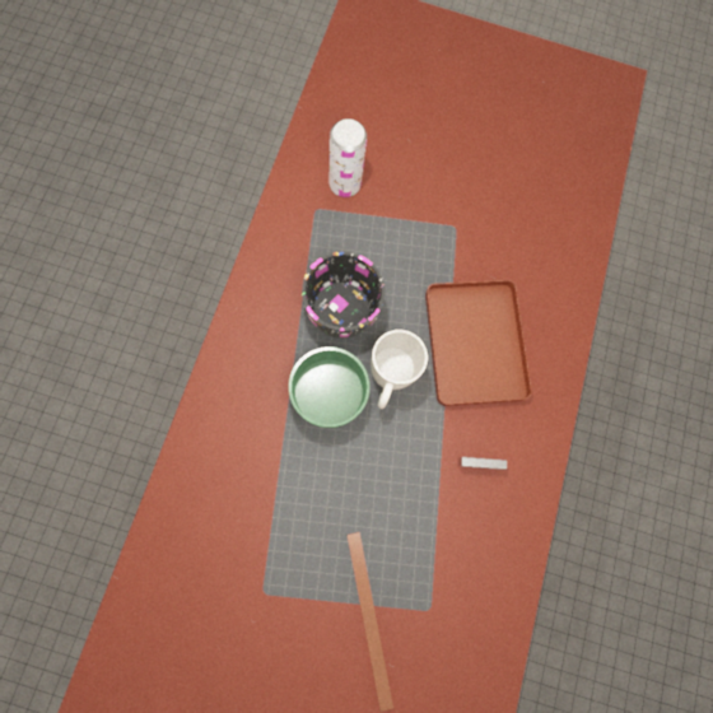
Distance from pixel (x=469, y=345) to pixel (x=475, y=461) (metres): 0.182
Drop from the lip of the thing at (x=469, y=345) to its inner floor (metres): 0.018
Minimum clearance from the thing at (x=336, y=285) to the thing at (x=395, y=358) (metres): 0.027
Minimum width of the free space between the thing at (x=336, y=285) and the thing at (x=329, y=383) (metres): 0.021
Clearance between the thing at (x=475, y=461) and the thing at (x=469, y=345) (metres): 0.079
